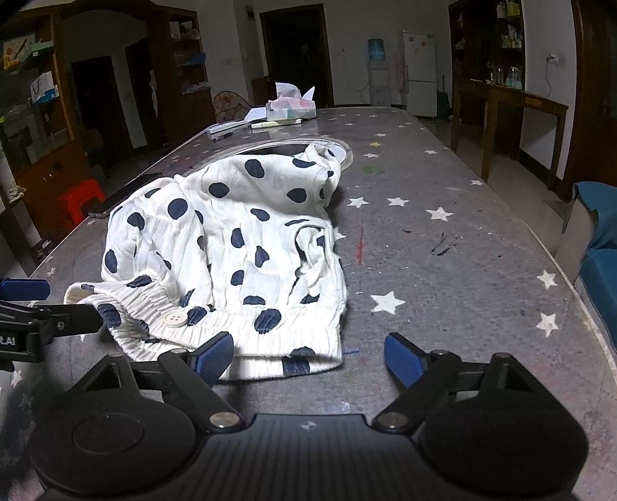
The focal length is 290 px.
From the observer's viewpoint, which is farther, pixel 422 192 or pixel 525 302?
pixel 422 192

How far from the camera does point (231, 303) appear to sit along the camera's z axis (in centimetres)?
19.6

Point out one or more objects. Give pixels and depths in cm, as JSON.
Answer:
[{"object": "garment", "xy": [239, 239], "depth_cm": 26.5}]

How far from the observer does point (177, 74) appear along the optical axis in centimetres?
287.7

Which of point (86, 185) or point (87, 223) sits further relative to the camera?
point (86, 185)

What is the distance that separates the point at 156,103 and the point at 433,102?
4.063 m

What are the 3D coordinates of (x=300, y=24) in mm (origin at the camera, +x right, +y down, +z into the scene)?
(-124, -3971, 3438)

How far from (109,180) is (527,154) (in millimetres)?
5112

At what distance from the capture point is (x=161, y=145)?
3.861m

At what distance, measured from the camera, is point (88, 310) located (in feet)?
0.458

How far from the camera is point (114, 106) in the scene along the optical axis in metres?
3.327

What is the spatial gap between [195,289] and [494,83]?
2.479 metres

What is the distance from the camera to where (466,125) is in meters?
3.473

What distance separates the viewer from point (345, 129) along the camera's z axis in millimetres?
621

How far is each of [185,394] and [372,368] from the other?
12.3cm

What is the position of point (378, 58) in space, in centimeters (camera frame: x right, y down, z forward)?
(111.6, -330.6, 356.9)

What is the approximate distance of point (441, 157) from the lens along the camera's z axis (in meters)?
0.433

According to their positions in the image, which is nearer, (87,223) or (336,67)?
(87,223)
